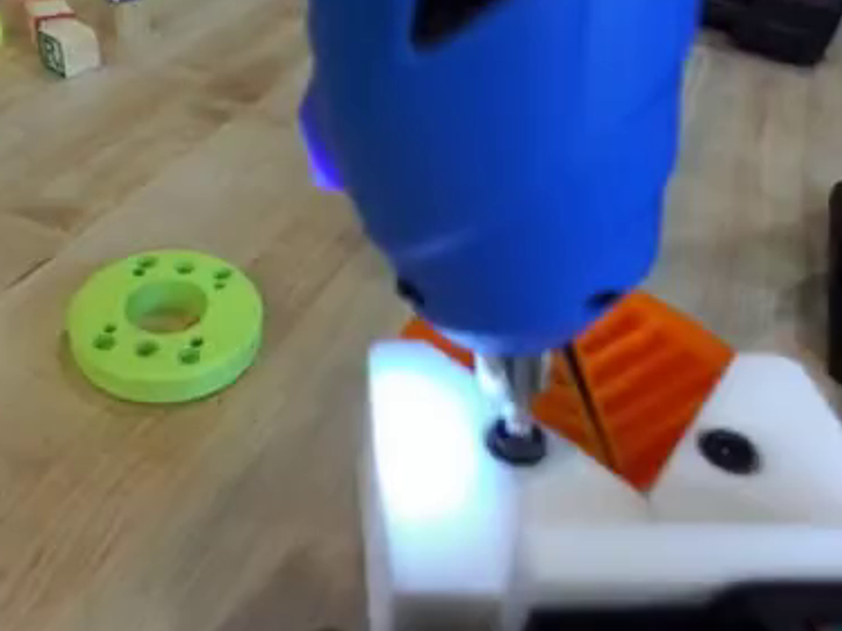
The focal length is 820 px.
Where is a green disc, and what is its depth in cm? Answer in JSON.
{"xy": [167, 311], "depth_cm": 39.9}
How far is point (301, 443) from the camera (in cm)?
34.9
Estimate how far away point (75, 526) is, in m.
0.31
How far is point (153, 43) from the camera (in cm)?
64.3
